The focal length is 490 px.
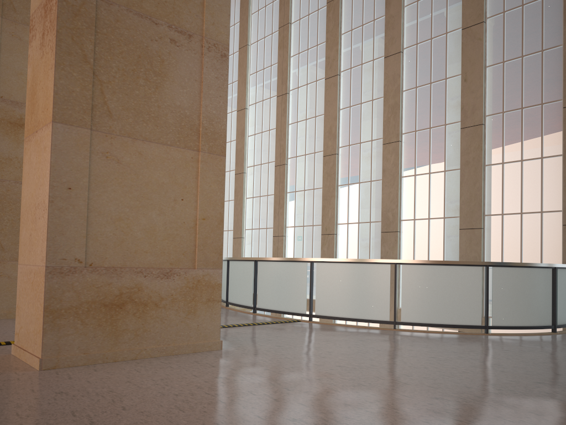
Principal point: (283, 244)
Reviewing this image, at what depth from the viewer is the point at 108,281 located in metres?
7.51

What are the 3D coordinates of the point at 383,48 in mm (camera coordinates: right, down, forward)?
(4090, -7944, 19830)

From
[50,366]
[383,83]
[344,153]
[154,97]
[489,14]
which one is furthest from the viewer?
[344,153]

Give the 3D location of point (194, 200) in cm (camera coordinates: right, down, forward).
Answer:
(-156, -78, 858)

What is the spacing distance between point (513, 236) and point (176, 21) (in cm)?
1222

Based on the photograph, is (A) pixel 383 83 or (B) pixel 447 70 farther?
(A) pixel 383 83

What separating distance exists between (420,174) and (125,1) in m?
13.0

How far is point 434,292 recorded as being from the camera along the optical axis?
12.1m

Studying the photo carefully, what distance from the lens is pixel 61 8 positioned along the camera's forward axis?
23.3 ft

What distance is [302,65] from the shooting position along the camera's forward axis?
2342 centimetres

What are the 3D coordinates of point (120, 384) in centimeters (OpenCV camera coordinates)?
(-205, 177, 617)

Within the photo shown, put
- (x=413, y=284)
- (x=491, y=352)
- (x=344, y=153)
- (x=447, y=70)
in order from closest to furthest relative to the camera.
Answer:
(x=491, y=352)
(x=413, y=284)
(x=447, y=70)
(x=344, y=153)

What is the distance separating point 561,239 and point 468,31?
7.84 m

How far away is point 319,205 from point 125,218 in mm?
15045

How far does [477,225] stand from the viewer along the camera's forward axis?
644 inches

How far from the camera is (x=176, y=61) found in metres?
8.37

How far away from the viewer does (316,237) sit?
2220 cm

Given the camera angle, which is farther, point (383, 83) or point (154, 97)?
point (383, 83)

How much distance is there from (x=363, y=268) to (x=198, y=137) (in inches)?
236

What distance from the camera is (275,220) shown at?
2416 centimetres

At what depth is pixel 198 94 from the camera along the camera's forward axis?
8.67 metres

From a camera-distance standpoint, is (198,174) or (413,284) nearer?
(198,174)

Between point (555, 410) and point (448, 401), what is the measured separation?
1157 millimetres
